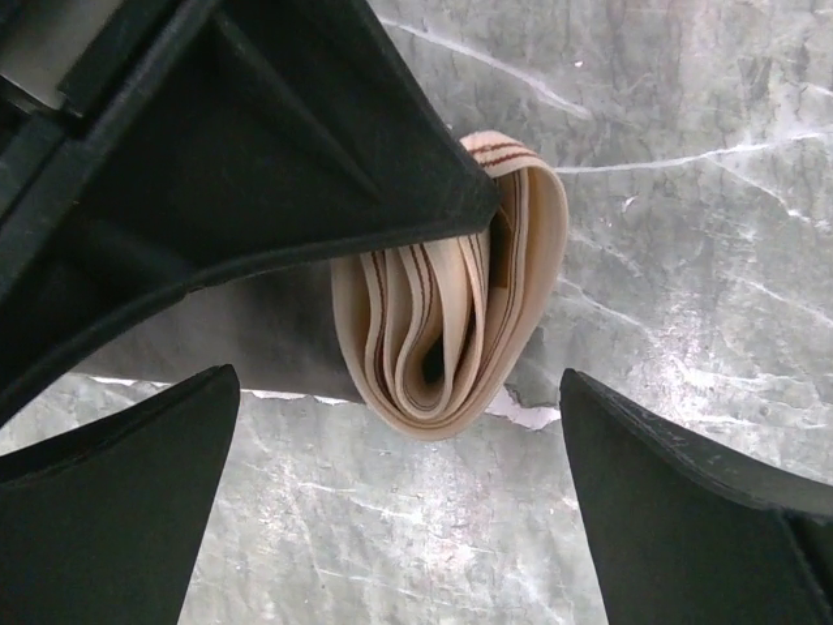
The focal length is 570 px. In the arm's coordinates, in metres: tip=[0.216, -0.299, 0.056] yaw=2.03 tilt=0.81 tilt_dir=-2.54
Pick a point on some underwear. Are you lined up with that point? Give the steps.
Underwear: pixel (454, 312)
Spot straight below the gripper: (396, 381)
Error right in the image ≈ 0.015 m
Error up in the image ≈ 0.019 m
Image right, in the arm's axes = (cos(yaw), sin(yaw)) = (cos(2.03), sin(2.03)) = (-0.443, 0.896)
Image up, in the arm's axes = (-sin(yaw), cos(yaw)) = (-0.896, -0.443)
Move = error right × image right + error up × image up = 0.015 × (-0.443, 0.896) + 0.019 × (-0.896, -0.443) = (-0.024, 0.005) m
Goal = tip + move = (0.216, -0.299) + (-0.024, 0.005) = (0.192, -0.294) m
Length of the move = √((-0.024)² + 0.005²) = 0.025 m
Lined up (within 0.02 m)? 0.025 ≥ 0.02, so no
